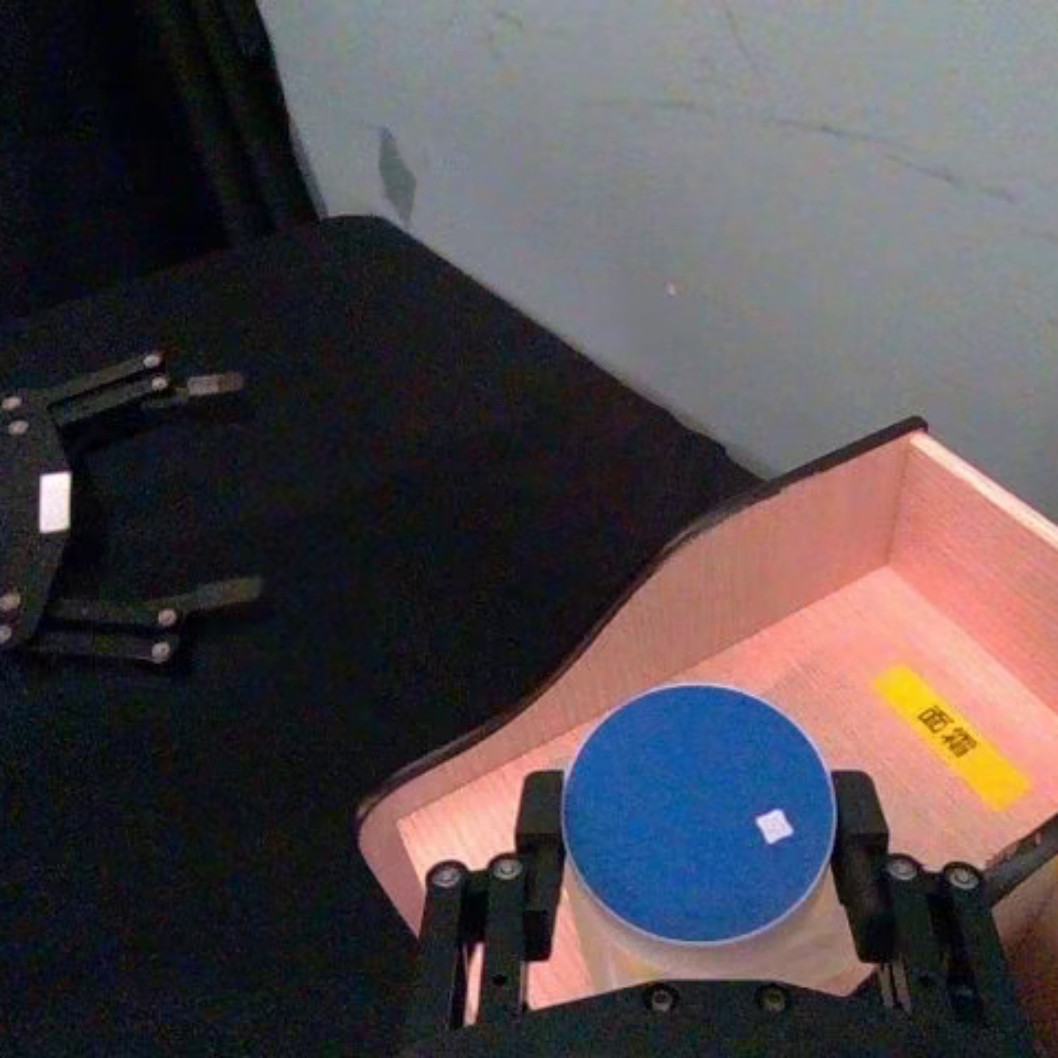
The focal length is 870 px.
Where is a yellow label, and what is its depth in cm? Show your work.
Position in the image: (940, 726)
Opposite edges: (886, 670), (1015, 799)
Apparent size = sqrt((1015 - 886)^2 + (799 - 670)^2) = 182 px
Real size: about 5.0 cm
Distance from the camera = focal length * real size / apparent size = 870 * 5.0 / 182 = 23.9 cm
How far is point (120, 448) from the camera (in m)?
0.504
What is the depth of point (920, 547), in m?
0.269
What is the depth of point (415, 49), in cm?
53.9
